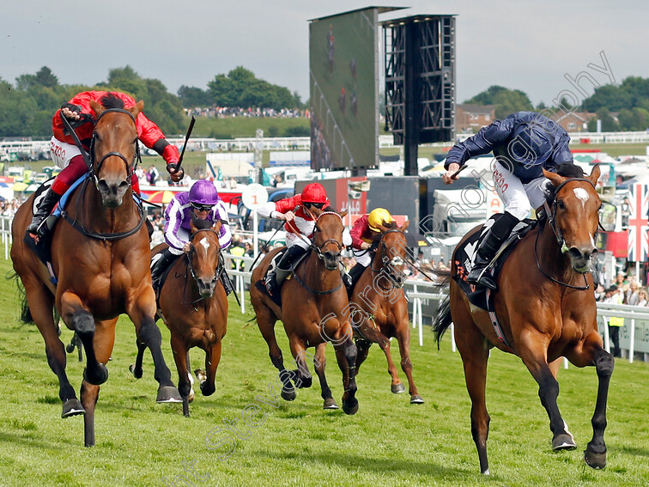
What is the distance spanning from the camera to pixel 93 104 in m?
12.5

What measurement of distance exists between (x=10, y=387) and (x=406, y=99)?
39.6 meters

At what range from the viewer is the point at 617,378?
91.4ft

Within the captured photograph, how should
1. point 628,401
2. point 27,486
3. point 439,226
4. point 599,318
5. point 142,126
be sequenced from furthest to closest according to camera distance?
point 439,226
point 599,318
point 628,401
point 142,126
point 27,486

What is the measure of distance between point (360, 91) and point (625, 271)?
771 inches

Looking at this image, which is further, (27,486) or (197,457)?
(197,457)

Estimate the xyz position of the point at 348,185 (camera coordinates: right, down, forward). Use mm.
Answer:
(624, -1519, 50748)

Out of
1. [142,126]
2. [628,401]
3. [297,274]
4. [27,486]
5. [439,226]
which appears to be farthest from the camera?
[439,226]

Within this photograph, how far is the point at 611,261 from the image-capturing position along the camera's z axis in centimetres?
3676

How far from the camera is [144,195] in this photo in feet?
210

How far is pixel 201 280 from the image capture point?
1663cm

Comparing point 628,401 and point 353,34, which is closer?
point 628,401

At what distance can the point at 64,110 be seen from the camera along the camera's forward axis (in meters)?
13.3

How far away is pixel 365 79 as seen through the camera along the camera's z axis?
5740cm

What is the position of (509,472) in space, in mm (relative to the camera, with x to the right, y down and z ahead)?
(1310, 1623, 13604)

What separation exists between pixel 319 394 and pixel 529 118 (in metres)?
9.95

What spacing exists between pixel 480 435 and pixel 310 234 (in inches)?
296

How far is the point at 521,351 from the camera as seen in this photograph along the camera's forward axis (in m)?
12.0

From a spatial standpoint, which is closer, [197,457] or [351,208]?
[197,457]

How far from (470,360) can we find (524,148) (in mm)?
1802

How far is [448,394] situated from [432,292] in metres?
10.6

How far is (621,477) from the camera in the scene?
43.6ft

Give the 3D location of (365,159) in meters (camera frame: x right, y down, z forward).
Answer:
(1.25, -2.57, 58.68)
